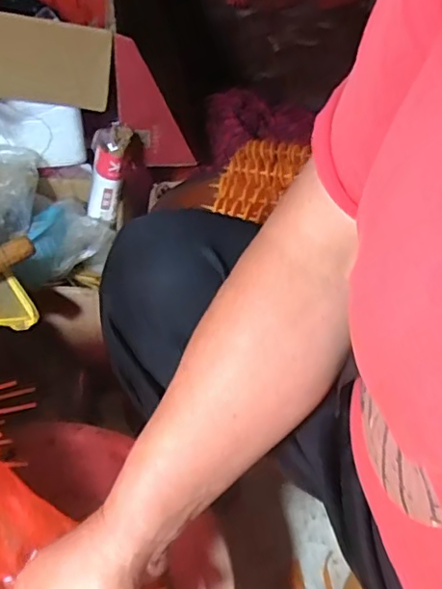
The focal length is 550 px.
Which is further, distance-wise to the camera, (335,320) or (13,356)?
(13,356)

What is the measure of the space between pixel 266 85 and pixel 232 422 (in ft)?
4.273

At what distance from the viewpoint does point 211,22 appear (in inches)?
54.03

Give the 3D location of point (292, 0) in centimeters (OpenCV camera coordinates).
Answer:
(16.7, -68.9, 132.0)

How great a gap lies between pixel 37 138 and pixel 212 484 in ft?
2.276

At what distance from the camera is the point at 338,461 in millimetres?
372

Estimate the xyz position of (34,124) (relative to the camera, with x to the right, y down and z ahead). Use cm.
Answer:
(-28.3, -25.7, 85.4)

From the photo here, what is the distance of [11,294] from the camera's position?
0.616 m

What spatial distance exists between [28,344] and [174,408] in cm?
45.1

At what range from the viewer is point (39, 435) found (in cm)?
61.8

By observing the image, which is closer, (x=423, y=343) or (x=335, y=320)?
(x=423, y=343)

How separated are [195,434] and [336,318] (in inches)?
4.24

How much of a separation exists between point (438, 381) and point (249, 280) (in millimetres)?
165

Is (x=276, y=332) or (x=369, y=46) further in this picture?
(x=276, y=332)

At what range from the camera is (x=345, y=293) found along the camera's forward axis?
0.320 m

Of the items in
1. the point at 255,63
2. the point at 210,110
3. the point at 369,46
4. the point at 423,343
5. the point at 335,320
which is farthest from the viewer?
the point at 255,63

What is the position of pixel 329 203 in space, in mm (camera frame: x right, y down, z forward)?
(58, -49, 297)

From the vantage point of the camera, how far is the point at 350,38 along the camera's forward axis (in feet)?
4.764

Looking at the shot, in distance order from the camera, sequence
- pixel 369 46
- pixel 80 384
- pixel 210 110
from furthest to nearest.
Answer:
pixel 210 110
pixel 80 384
pixel 369 46

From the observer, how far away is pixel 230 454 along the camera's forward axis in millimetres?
332

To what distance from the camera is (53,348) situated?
0.749m

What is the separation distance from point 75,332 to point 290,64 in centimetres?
102.0

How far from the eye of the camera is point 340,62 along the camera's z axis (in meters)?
1.497
